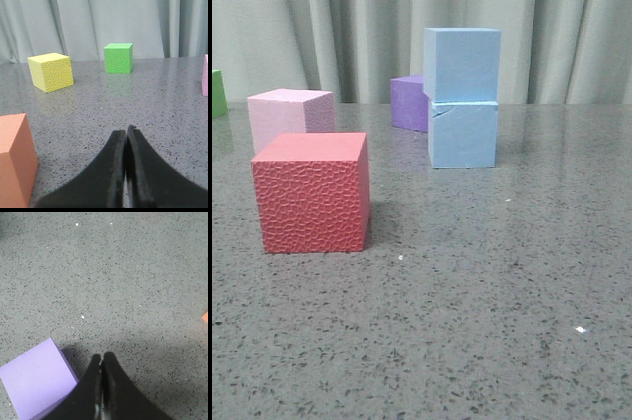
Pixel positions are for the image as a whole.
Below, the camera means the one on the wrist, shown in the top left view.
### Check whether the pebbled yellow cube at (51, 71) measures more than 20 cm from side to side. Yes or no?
no

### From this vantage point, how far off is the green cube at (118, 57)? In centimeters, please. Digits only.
49.2

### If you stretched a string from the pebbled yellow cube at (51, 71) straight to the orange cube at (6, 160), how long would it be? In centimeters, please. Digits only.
27.2

